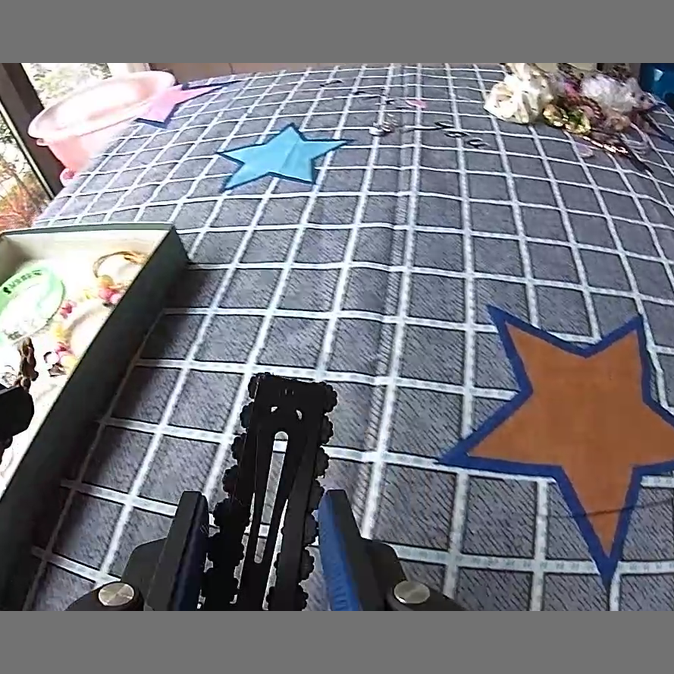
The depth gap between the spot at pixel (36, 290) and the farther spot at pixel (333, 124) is twelve centimetres.
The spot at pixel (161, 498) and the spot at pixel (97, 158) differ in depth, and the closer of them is the spot at pixel (161, 498).
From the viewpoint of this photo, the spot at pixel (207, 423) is twenty-three centimetres away.
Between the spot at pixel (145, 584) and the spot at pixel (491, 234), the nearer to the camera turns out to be the spot at pixel (145, 584).
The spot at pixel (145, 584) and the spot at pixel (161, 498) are fifteen centimetres apart.
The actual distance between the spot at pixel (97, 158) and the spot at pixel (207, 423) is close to forty-three centimetres.
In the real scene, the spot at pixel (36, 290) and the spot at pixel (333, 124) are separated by thirty-three centimetres, point to point.
